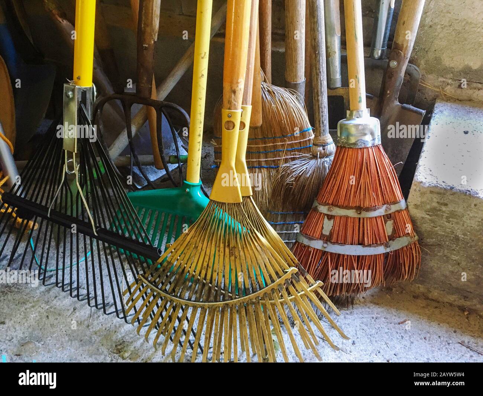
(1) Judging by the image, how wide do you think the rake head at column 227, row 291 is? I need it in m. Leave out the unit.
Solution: 0.40
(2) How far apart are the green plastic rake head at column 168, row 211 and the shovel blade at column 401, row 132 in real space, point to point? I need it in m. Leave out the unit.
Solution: 0.65
